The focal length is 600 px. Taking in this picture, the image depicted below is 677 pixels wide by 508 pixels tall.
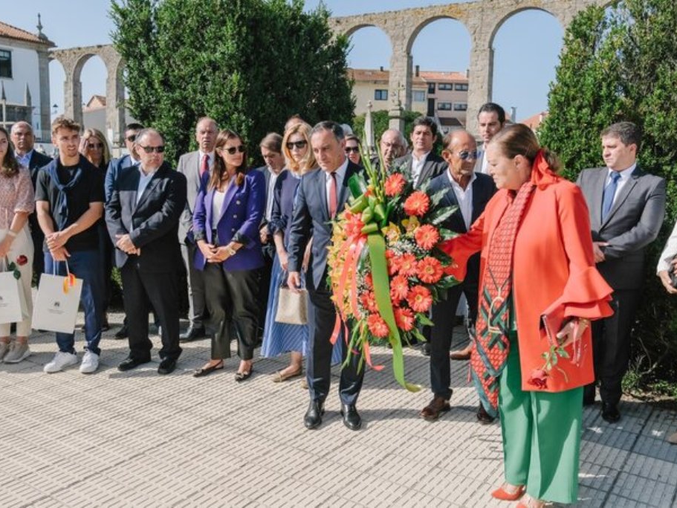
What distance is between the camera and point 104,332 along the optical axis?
22.5 ft

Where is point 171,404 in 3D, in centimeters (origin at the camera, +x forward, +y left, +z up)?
(470, 131, -118)

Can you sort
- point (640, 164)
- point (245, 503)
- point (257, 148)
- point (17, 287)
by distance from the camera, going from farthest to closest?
point (257, 148) > point (17, 287) > point (640, 164) > point (245, 503)

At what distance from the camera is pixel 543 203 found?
2960 mm

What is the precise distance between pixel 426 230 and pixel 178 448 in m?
2.19

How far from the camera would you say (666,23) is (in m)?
4.79

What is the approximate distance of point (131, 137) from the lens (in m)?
6.62

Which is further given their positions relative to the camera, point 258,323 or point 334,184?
point 258,323

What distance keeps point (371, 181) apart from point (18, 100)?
54.5 metres

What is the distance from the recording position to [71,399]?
190 inches

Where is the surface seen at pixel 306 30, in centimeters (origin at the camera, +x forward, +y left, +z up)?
(812, 43, 302)

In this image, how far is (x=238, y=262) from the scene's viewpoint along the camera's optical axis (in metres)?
5.26

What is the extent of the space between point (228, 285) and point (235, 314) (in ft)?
0.85

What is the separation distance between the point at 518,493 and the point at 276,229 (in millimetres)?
2929

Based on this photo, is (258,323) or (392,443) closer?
(392,443)

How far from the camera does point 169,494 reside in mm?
3365

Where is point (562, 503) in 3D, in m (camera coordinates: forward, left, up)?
(3.23, -1.22, -1.36)

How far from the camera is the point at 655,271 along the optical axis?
4.59m

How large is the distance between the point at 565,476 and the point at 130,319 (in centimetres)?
404

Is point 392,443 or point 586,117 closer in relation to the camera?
point 392,443

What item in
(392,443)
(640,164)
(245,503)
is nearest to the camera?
(245,503)

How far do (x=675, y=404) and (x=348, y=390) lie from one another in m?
2.65

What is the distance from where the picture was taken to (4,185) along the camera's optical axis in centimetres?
581
